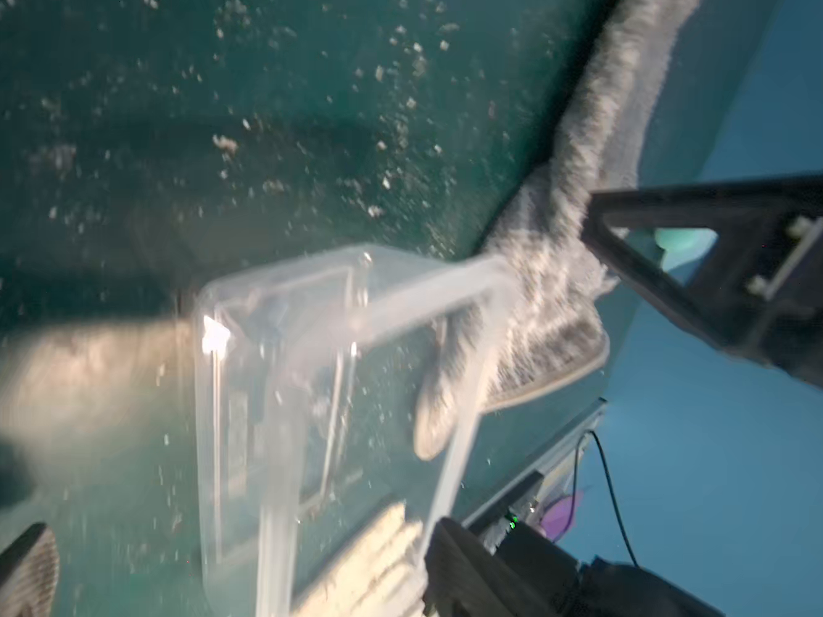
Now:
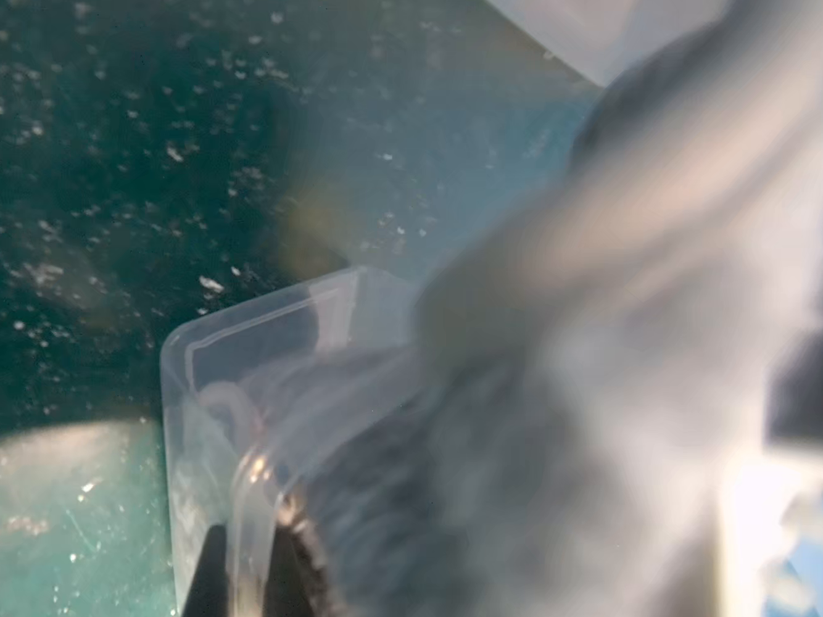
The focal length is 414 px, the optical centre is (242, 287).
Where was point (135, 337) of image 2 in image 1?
[164, 210]
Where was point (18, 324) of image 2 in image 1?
[52, 212]
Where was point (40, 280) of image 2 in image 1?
[58, 162]
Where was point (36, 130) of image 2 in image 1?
[9, 0]
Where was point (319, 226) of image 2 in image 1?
[324, 57]
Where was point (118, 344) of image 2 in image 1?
[152, 219]
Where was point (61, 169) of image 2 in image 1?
[44, 39]
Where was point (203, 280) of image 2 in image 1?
[216, 139]
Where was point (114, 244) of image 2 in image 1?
[118, 113]
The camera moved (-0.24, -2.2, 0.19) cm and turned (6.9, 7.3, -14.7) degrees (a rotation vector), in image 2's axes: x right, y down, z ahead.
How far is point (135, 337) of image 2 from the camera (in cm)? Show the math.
Same point in image 1: (164, 210)
Lens distortion: small
With the camera's turn undone = (164, 210) rotated by (-6.9, -7.3, 14.7) degrees = (127, 235)
Disparity in y = 235 - 337 = -102 px
Pixels from centre = 235 - 287 = -52 px
Depth = (focal length * move down - pixels from centre * move ahead) / disparity = (414 * (-2.2) - (-52) * 0.19) / (-102) = (-910.8 - (-9.88)) / (-102) = -900.92 / (-102) = 8.8 cm
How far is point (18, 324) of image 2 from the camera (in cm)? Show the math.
Same point in image 1: (52, 212)
Lens distortion: small
With the camera's turn undone = (52, 212) rotated by (-6.9, -7.3, 14.7) degrees = (10, 205)
Disparity in y = 205 - 324 = -119 px
Pixels from centre = 205 - 287 = -82 px
Depth = (focal length * move down - pixels from centre * move ahead) / disparity = (414 * (-2.2) - (-82) * 0.19) / (-119) = (-910.8 - (-15.58)) / (-119) = -895.22 / (-119) = 7.5 cm
